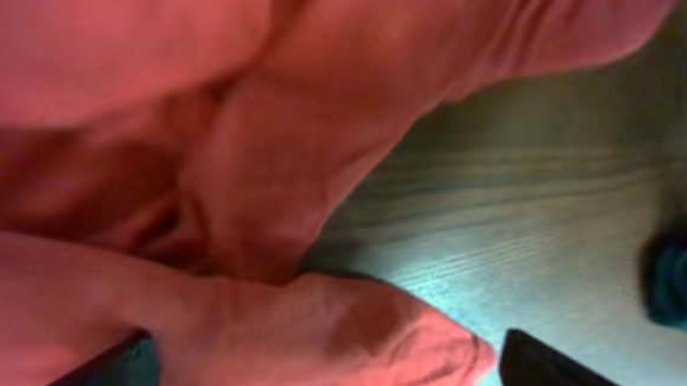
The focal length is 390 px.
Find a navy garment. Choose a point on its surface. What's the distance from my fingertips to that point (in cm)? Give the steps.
Where the fingertips would meet: at (328, 352), depth ≈ 9.5 cm
Navy garment: at (679, 255), depth ≈ 26.9 cm
Forward = object depth - fingertip depth = 26.9 - 9.5 = 17.4 cm
Right of the fingertips ≈ 24.5 cm
Down from the fingertips ≈ -0.5 cm
Total distance = √(forward² + right² + down²) = √(17.4² + 24.5² + (-0.5)²) = 30.1 cm
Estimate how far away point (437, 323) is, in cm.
17.6
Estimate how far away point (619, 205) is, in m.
0.249
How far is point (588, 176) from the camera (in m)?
0.231
